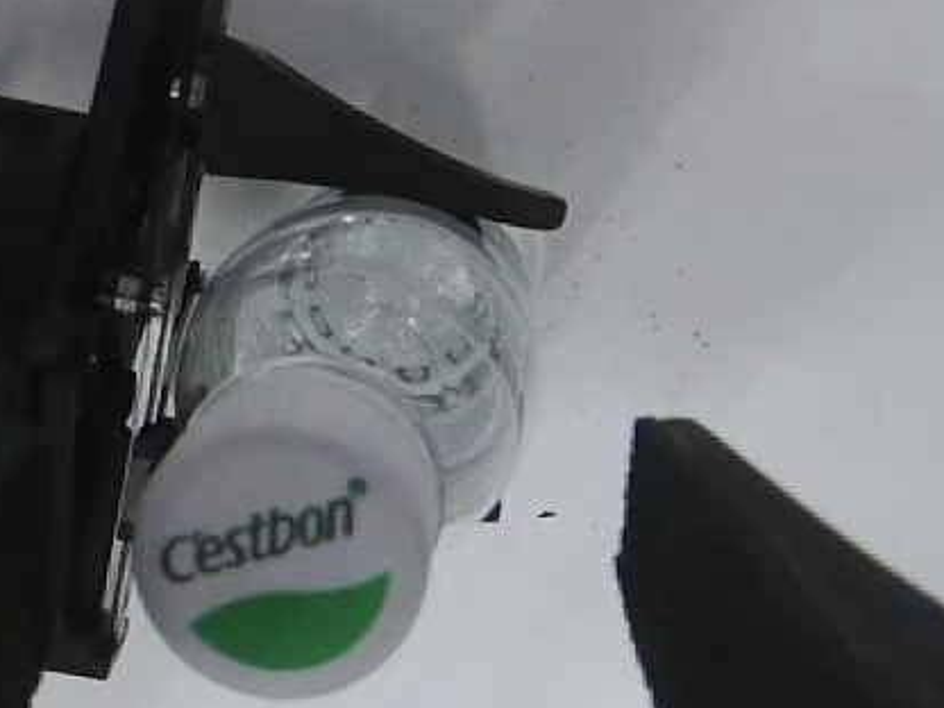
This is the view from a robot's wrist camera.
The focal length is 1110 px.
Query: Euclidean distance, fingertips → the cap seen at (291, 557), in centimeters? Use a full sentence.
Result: The gap from the gripper tips to the cap seen at (291, 557) is around 0.9 centimetres.
